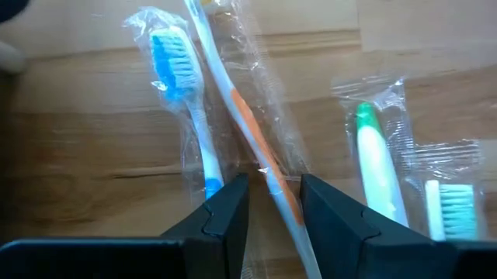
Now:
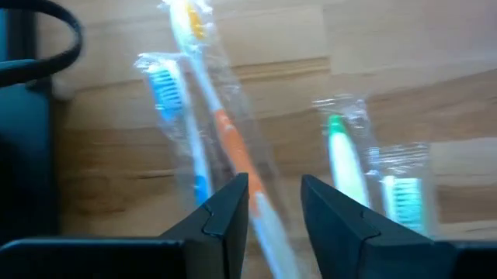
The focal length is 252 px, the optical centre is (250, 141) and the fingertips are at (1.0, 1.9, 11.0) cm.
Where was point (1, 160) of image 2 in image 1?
out of view
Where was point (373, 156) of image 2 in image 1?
[410, 155]
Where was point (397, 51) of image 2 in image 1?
[443, 25]
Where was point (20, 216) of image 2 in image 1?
out of view
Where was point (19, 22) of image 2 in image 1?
out of view
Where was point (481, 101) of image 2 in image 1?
out of view
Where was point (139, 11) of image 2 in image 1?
out of view
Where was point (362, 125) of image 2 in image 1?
[398, 116]
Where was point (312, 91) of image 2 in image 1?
[338, 72]
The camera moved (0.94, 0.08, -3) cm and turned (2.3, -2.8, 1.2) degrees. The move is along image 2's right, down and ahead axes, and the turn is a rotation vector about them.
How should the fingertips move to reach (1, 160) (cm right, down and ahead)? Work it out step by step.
Match in image 1: out of view, so can't triangulate
Depth by eye ≈ 12.1 cm
Right of the camera = (x − centre x) × depth / focal length = (1 − 250) × 12.1 / 252 = -12.0 cm
Down from the camera = (y − centre y) × depth / focal length = (160 − 141) × 12.1 / 252 = 0.9 cm
Offset = (right, down, depth) − fingertips = (-12.0, 0.9, 12.1) − (1.0, 1.9, 11.0) = (-13.0, -1.0, 1.1) cm
Between the fingers? no
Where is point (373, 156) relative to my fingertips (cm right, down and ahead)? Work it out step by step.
Match in image 1: (410, 155)
Lens distortion: small
Without the rotation = (410, 155) rotated by (-2.3, 2.8, -1.2) degrees = (429, 162)
Disparity in x = 429 − 373 = 56 px
Pixels from centre = 429 − 250 = 179 px
Depth = (focal length × move right − pixels from centre × move ahead) / disparity = (252 × 0.94 − 179 × (-3)) / 56 = (236.88 − (-537)) / 56 = 773.88 / 56 = 13.8 cm
Right of the camera = (x − centre x) × depth / focal length = (373 − 250) × 13.8 / 252 = 6.7 cm
Down from the camera = (y − centre y) × depth / focal length = (156 − 141) × 13.8 / 252 = 0.8 cm
Offset = (right, down, depth) − fingertips = (6.7, 0.8, 13.8) − (1.0, 1.9, 11.0) = (5.7, -1.1, 2.8) cm
Between the fingers? no
